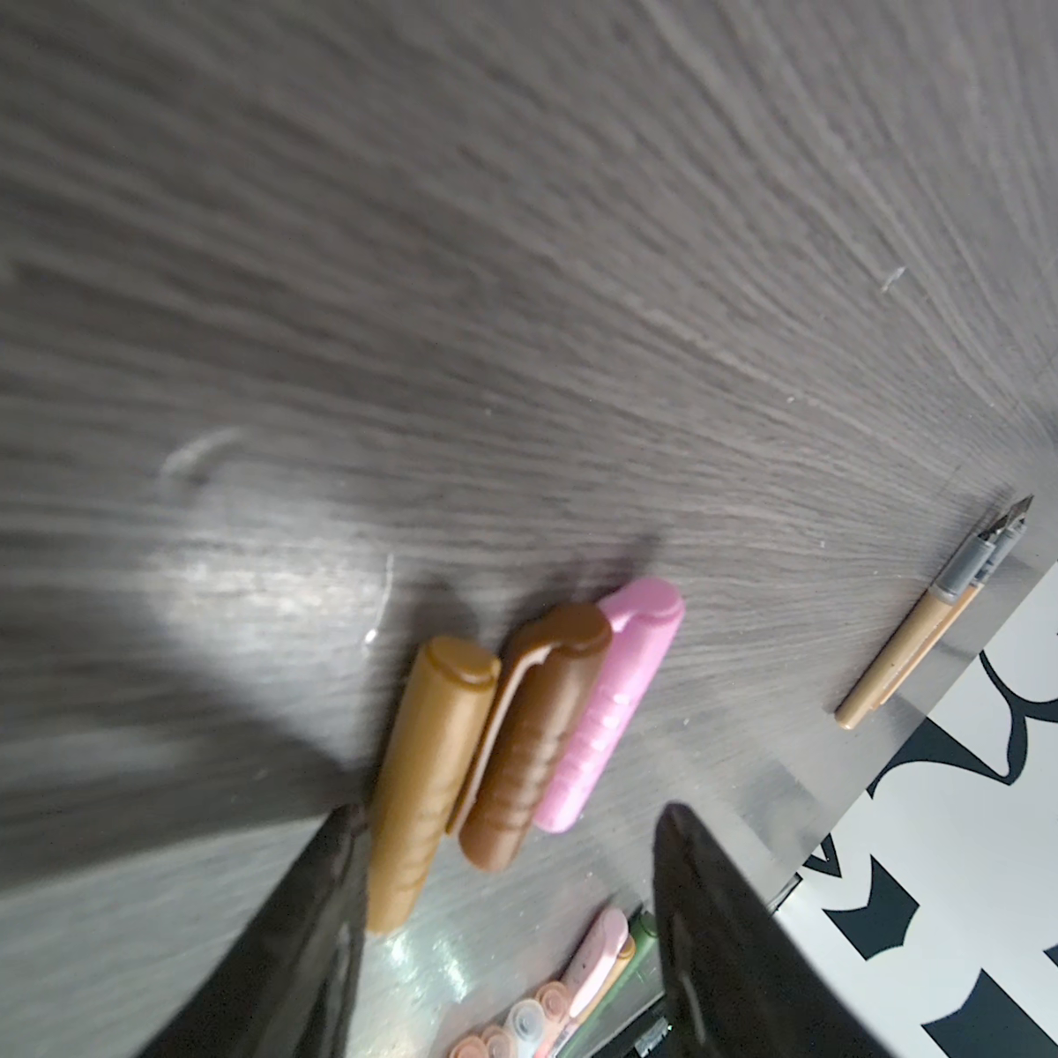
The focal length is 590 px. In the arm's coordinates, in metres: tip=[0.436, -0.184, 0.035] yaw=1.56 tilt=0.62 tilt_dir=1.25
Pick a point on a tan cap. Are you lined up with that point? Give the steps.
Tan cap: pixel (430, 778)
Spot straight below the gripper: (469, 796)
Offset right in the picture ~ -0.007 m
Offset up in the picture ~ 0.012 m
Picture right, in the arm's axes = (cos(yaw), sin(yaw)) = (cos(1.56), sin(1.56)) = (0.011, 1.000)
Picture up, in the arm's axes = (-sin(yaw), cos(yaw)) = (-1.000, 0.011)
Move = offset right * picture right + offset up * picture up = -0.007 * (0.011, 1.000) + 0.012 * (-1.000, 0.011) = (-0.012, -0.007) m
Goal = tip + move = (0.436, -0.184) + (-0.012, -0.007) = (0.424, -0.191) m
Length of the move = sqrt((-0.012)**2 + (-0.007)**2) = 0.014 m
Lined up (within 0.02 m)? 0.014 < 0.02, so yes
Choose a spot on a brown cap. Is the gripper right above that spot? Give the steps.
Brown cap: pixel (532, 733)
Spot straight below the gripper: (469, 796)
Offset right in the picture ~ 0.013 m
Offset up in the picture ~ 0.005 m
Picture right, in the arm's axes = (cos(yaw), sin(yaw)) = (cos(1.56), sin(1.56)) = (0.011, 1.000)
Picture up, in the arm's axes = (-sin(yaw), cos(yaw)) = (-1.000, 0.011)
Move = offset right * picture right + offset up * picture up = 0.013 * (0.011, 1.000) + 0.005 * (-1.000, 0.011) = (-0.005, 0.013) m
Goal = tip + move = (0.436, -0.184) + (-0.005, 0.013) = (0.431, -0.171) m
Length of the move = sqrt((-0.005)**2 + 0.013**2) = 0.014 m
Lined up (within 0.02 m)? 0.014 < 0.02, so yes
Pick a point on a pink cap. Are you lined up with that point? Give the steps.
Pink cap: pixel (609, 697)
Spot straight below the gripper: (469, 796)
Offset right in the picture ~ 0.031 m
Offset up in the picture ~ 0.001 m
Picture right, in the arm's axes = (cos(yaw), sin(yaw)) = (cos(1.56), sin(1.56)) = (0.011, 1.000)
Picture up, in the arm's axes = (-sin(yaw), cos(yaw)) = (-1.000, 0.011)
Move = offset right * picture right + offset up * picture up = 0.031 * (0.011, 1.000) + 0.001 * (-1.000, 0.011) = (-0.001, 0.031) m
Goal = tip + move = (0.436, -0.184) + (-0.001, 0.031) = (0.435, -0.153) m
Length of the move = sqrt((-0.001)**2 + 0.031**2) = 0.031 m
Lined up (within 0.02 m)? 0.031 >= 0.02, so no
